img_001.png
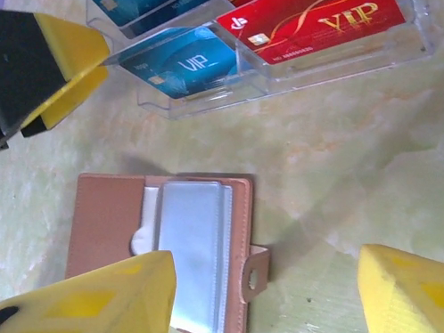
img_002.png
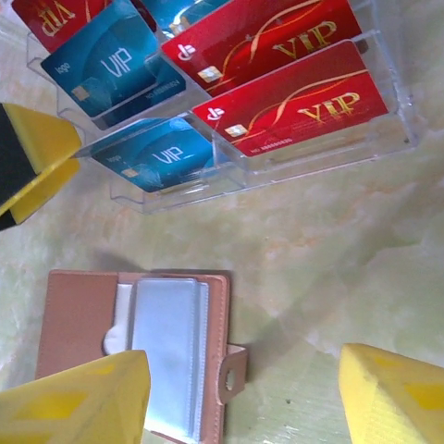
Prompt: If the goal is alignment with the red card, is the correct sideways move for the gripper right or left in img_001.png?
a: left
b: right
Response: b

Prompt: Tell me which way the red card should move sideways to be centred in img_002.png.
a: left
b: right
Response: a

